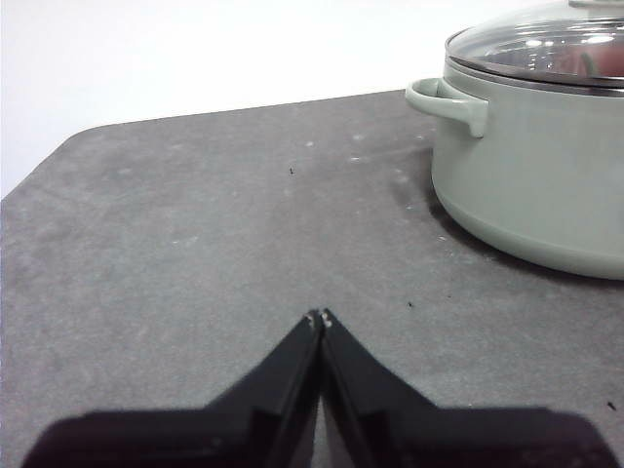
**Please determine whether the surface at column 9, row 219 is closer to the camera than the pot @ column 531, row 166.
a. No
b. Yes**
a.

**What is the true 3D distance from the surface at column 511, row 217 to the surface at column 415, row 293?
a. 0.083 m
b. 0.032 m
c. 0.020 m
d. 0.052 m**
a.

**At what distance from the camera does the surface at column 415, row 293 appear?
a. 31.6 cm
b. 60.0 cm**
a.

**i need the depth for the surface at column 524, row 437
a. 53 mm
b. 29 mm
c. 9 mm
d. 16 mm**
a.

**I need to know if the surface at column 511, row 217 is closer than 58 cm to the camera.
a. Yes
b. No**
a.

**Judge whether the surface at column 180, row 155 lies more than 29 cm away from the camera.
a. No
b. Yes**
b.

